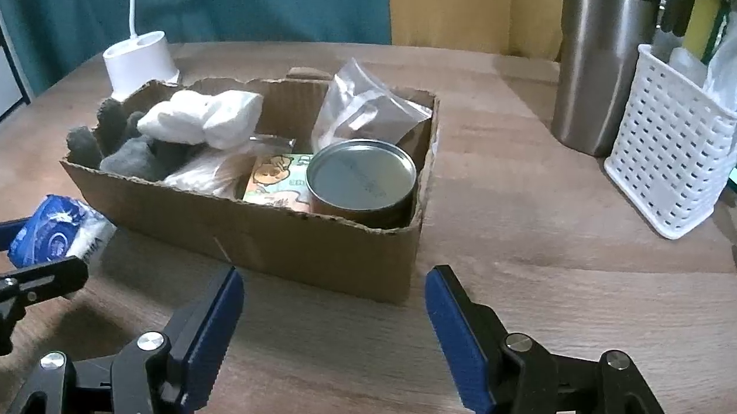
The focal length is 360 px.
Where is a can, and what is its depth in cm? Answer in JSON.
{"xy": [363, 182], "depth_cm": 17.4}
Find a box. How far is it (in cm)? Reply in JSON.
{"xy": [321, 251], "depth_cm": 17.1}
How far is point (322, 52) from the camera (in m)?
0.47
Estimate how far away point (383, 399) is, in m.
0.15
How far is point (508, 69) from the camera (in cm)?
40.2
